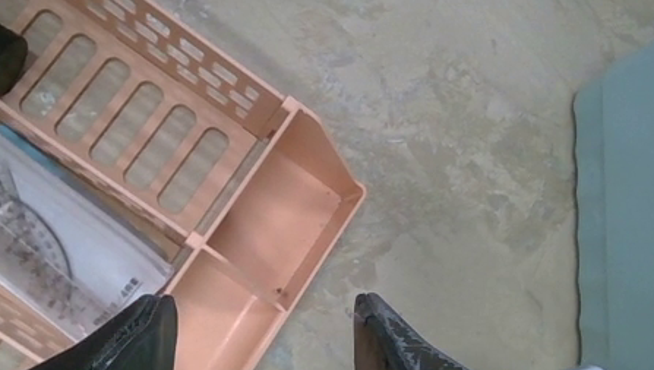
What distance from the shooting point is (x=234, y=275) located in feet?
1.073

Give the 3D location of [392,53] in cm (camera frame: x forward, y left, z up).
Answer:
(42.2, -4.3, 8.7)

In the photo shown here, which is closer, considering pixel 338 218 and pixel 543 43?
pixel 338 218

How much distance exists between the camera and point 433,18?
434 mm

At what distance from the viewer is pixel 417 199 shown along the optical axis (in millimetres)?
413

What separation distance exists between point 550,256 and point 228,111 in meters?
0.238

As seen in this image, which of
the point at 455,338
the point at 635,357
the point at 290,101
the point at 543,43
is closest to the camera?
the point at 290,101

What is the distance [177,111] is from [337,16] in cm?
12.3

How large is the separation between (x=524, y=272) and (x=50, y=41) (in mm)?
333

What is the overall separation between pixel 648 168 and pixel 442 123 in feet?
0.414

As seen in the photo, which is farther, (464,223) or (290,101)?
(464,223)

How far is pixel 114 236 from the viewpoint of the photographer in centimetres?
31.5

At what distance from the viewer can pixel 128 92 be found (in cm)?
36.8

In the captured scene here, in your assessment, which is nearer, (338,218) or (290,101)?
(290,101)

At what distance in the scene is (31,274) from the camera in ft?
1.072

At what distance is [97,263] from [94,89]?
10.9cm

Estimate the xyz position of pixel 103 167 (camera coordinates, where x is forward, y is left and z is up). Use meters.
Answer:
(0.359, 0.130, 0.010)

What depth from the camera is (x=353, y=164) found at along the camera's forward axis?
40.5cm

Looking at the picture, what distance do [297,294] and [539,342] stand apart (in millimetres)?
183

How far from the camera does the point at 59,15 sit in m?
0.362

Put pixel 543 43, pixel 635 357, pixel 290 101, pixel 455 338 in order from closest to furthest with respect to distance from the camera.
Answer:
pixel 290 101 → pixel 635 357 → pixel 455 338 → pixel 543 43

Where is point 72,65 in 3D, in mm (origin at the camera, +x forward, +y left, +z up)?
(365, 151, 71)

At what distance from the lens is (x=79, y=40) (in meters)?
0.367
